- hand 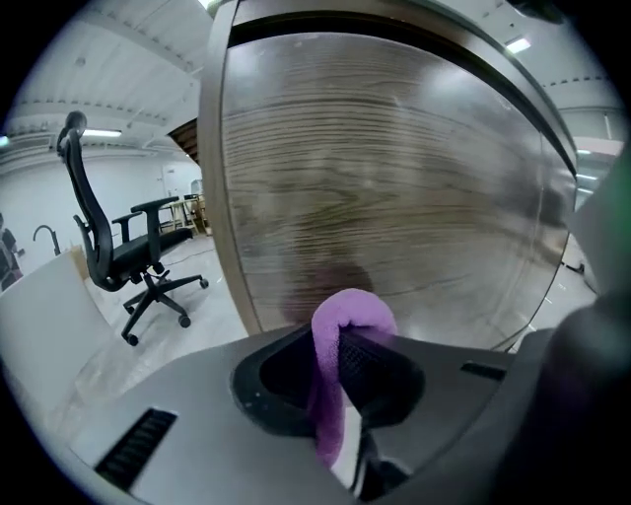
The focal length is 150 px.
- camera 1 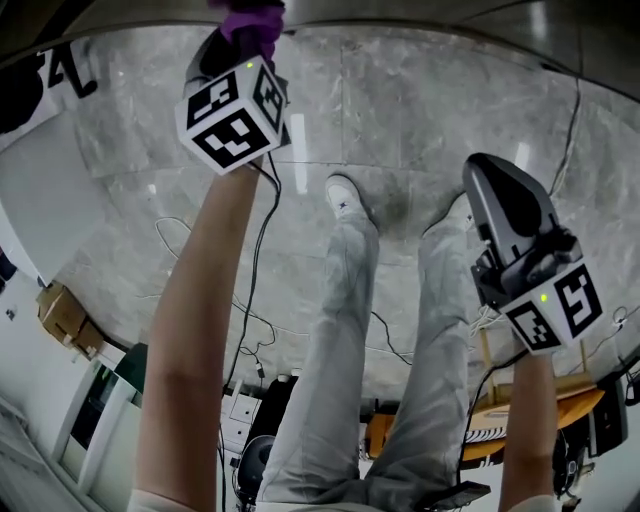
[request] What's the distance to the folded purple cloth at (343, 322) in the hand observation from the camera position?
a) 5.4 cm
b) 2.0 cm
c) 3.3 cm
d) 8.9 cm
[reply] d)
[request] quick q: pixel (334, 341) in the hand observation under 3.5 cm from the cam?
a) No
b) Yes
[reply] a)
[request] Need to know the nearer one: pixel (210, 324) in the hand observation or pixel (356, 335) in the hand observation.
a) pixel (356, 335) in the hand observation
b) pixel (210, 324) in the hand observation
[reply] a)
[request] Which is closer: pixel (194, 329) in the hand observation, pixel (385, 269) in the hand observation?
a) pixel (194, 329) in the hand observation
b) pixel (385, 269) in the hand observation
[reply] b)
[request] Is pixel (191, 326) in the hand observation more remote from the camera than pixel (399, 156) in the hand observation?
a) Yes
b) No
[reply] a)
